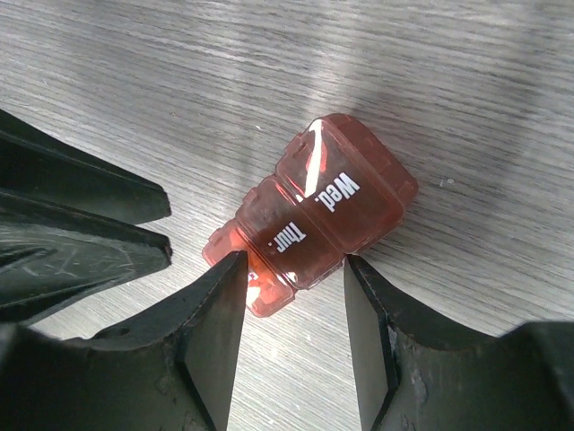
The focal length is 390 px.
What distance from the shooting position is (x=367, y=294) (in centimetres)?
9.9

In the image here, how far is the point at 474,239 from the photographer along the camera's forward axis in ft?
0.412

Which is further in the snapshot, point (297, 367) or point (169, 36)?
point (297, 367)

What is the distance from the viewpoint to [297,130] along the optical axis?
0.473ft

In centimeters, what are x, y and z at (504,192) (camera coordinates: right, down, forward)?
(6.6, -0.7, 11.5)

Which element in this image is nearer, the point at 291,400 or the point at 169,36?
the point at 169,36

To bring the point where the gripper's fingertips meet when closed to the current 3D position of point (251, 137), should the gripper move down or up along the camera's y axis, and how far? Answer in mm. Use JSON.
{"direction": "up", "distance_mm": 48}

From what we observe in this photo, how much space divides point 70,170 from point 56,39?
105 millimetres

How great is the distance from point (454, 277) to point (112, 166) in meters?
0.128

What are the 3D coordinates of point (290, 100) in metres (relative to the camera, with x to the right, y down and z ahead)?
(0.001, -0.042, 0.140)

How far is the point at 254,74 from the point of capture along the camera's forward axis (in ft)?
0.473

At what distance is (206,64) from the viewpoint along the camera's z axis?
0.153m

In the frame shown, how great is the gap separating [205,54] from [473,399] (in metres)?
0.146

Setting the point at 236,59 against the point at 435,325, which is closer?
the point at 435,325

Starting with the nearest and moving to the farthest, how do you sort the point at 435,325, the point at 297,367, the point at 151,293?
the point at 435,325 → the point at 297,367 → the point at 151,293

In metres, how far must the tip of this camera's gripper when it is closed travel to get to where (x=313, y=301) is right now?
0.036

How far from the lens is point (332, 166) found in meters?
0.118

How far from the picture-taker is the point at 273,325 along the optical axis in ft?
0.651

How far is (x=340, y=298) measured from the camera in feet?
0.549

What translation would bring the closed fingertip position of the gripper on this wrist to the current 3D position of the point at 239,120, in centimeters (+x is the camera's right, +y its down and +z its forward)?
(-2.2, -5.5, 0.7)

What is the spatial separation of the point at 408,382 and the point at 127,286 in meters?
0.239

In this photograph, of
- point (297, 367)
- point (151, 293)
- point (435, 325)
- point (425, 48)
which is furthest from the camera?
point (151, 293)

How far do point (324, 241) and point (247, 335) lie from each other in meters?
0.107

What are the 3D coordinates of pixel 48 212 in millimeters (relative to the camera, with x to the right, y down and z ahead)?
(-68, -1, 113)

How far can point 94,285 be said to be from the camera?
134 millimetres

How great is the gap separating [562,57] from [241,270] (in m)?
0.111

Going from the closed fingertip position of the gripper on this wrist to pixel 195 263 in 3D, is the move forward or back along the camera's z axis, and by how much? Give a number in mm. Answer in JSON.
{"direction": "forward", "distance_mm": 62}
